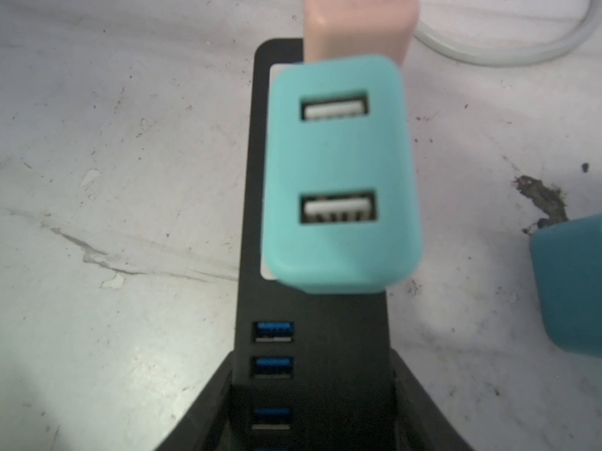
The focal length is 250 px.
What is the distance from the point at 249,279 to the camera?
0.09 meters

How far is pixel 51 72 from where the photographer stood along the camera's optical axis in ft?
0.51

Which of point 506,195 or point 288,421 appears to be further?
point 506,195

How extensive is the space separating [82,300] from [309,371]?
0.11m

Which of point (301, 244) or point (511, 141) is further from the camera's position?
point (511, 141)

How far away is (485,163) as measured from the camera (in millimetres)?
123

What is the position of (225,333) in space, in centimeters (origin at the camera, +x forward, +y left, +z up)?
(11.4, 3.3, -4.4)

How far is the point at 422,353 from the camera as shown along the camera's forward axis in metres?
0.11

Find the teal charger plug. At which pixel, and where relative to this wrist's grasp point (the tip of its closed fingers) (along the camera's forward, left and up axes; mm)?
(339, 172), offset (-54, -4, 56)

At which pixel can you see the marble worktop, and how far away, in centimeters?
[70, 156], 14.0 centimeters

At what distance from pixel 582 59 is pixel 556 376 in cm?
15.6

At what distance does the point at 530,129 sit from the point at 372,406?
14.6 centimetres

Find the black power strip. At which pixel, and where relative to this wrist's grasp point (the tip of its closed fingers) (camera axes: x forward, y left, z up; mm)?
[320, 308], offset (-14, -4, 23)

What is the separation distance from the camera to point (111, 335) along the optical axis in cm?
11.7

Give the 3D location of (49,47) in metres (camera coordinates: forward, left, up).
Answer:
(0.160, 0.156, 0.104)

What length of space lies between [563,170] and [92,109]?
251 millimetres

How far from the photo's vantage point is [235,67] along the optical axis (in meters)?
0.15

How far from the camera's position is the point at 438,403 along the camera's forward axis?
0.10m

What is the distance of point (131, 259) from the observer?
4.89 inches
